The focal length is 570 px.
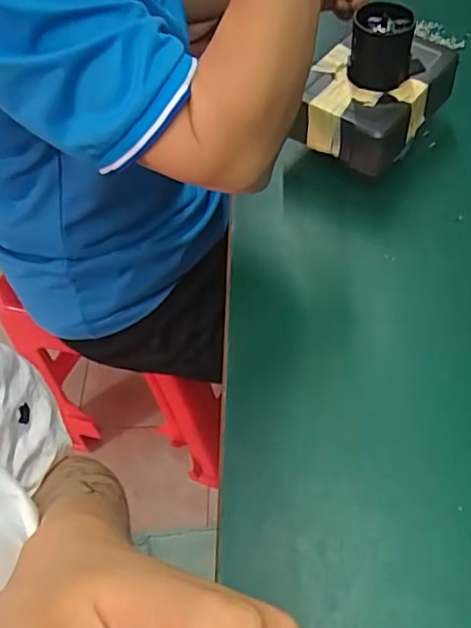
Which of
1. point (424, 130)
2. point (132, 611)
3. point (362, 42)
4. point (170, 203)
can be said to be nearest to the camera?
point (132, 611)

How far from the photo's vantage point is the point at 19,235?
0.641m

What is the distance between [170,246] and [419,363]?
348 mm

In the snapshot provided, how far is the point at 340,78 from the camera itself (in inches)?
21.59

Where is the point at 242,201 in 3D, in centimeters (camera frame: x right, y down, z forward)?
(0.9, -11.0, 56.4)

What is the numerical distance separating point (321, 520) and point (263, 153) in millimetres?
274

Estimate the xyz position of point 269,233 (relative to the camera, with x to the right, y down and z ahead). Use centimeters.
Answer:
(3.5, -7.7, 54.9)

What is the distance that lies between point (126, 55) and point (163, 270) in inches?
12.39

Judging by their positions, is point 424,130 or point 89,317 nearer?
point 424,130

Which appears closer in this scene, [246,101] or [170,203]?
[246,101]

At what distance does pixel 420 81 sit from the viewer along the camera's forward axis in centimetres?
53.2

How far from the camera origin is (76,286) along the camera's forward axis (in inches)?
26.15

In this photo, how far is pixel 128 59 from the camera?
0.404m

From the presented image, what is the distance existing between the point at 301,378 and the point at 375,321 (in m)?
0.085

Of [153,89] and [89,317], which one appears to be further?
[89,317]

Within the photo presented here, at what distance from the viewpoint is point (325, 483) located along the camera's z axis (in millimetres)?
395

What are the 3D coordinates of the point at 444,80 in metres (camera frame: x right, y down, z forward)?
(0.215, -0.238, 0.569)

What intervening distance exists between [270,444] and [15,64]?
0.313 meters

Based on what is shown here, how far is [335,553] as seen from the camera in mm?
370

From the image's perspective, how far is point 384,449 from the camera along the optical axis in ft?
1.333

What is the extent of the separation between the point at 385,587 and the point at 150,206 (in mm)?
448

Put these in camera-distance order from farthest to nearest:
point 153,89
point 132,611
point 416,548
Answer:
point 153,89
point 416,548
point 132,611

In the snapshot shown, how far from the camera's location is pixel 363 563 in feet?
1.197
